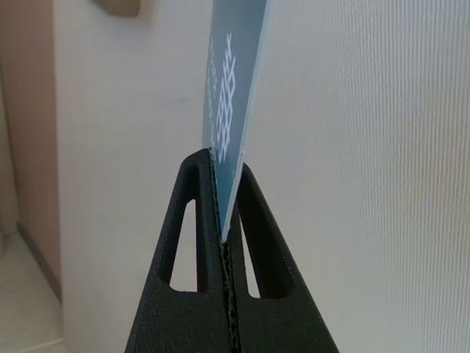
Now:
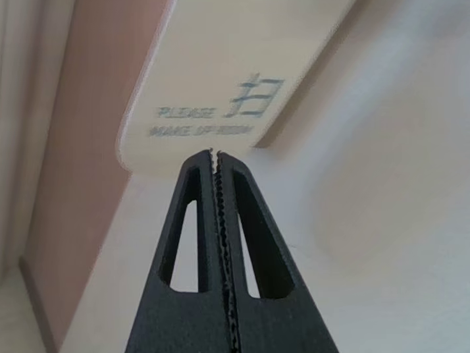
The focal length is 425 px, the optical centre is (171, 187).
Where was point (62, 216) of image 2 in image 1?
[35, 169]
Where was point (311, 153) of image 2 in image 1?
[164, 5]
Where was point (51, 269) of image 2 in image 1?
[42, 223]
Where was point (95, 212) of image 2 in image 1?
[57, 154]
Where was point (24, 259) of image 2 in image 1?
[21, 224]
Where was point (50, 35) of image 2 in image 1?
out of view
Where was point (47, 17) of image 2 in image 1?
out of view
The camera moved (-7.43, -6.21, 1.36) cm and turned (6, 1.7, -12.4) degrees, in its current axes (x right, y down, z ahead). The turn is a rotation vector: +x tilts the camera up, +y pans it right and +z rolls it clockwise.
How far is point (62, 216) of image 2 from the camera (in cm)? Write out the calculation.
Match in image 1: (35, 169)
Lens distortion: small
Corrected for the turn = (35, 169) rotated by (-6, -1.7, 12.4) degrees = (24, 183)
Parallax in x = 24 - 62 = -38 px
Pixels from centre = 24 - 171 = -147 px
Depth = (focal length * move right - pixels from centre * move ahead) / parallax = (425 * (-7.43) - (-147) * 1.36) / (-38) = (-3157.75 - (-199.92)) / (-38) = -2957.83 / (-38) = 77.8 cm
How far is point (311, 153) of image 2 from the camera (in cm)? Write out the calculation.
Match in image 1: (164, 5)
Lens distortion: small
Corrected for the turn = (164, 5) rotated by (-6, -1.7, 12.4) degrees = (185, 57)
Parallax in x = 185 - 311 = -126 px
Pixels from centre = 185 - 171 = 14 px
Depth = (focal length * move right - pixels from centre * move ahead) / parallax = (425 * (-7.43) - 14 * 1.36) / (-126) = (-3157.75 - 19.04) / (-126) = -3176.79 / (-126) = 25.2 cm
